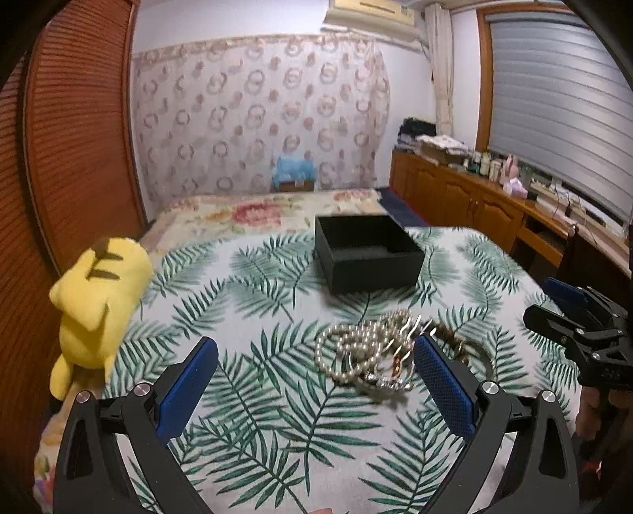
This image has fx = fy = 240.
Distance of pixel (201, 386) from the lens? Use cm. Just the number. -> 8.8
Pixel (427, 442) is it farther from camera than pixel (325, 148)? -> no
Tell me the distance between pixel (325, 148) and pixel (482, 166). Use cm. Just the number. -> 136.7
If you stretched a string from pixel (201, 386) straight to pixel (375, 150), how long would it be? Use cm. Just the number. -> 238.9
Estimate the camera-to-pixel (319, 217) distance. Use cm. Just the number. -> 37.4
